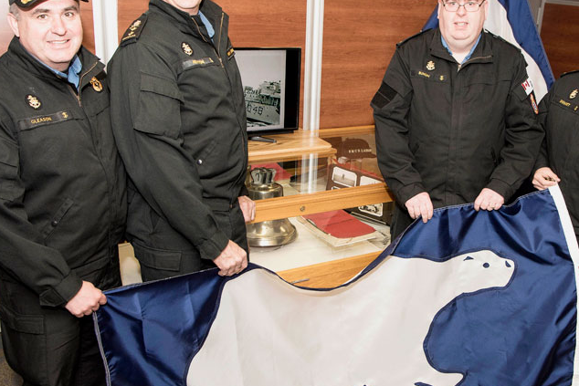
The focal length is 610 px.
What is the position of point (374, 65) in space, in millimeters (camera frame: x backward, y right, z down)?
(-3438, 487, -729)

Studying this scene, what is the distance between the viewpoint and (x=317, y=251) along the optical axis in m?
2.75

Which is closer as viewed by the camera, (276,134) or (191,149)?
(191,149)

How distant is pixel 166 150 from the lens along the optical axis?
1780 mm

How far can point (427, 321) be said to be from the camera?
220 cm

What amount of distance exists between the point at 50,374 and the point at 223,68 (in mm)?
1059

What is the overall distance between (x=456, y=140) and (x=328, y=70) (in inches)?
48.4

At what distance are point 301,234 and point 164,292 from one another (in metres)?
0.99

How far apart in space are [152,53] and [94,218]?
511 mm

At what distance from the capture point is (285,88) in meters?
3.05

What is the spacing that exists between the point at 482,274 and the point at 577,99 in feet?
2.39

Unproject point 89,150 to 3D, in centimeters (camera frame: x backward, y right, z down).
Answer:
(-175, -57, -12)

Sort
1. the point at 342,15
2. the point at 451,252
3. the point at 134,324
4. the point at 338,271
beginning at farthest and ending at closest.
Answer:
1. the point at 342,15
2. the point at 338,271
3. the point at 451,252
4. the point at 134,324

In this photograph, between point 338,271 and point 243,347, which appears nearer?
point 243,347

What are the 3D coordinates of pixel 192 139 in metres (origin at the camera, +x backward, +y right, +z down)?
(-1.87, -0.30, -0.16)

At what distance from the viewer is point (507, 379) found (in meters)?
2.18

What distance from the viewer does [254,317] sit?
2019mm

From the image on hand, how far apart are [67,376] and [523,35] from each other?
2.50m

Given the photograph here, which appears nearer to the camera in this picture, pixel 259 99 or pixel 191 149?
pixel 191 149

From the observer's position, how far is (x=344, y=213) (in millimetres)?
2782

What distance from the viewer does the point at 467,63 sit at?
2195 mm

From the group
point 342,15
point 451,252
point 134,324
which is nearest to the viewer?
point 134,324

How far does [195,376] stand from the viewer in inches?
76.4
